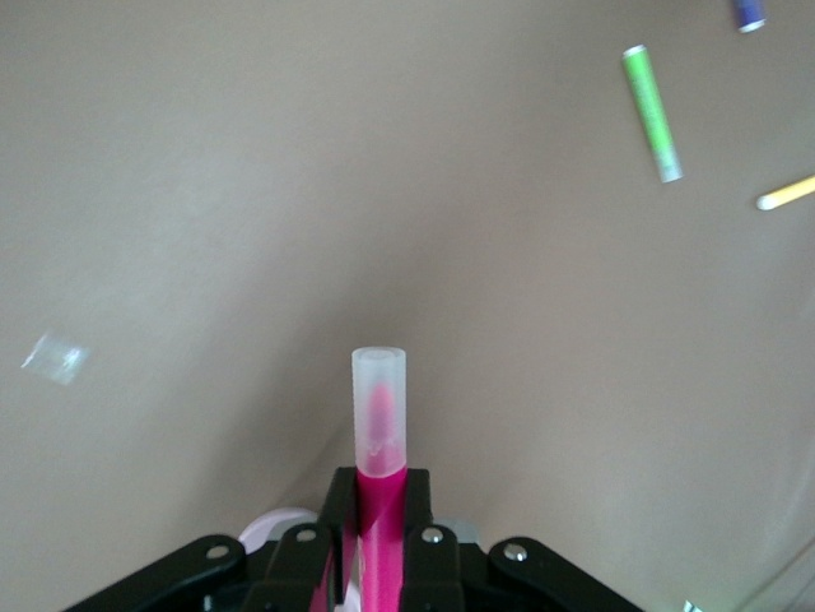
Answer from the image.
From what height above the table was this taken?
Approximately 39.0 cm
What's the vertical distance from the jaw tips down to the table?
Approximately 23.5 cm
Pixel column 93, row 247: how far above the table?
Approximately 0.0 cm
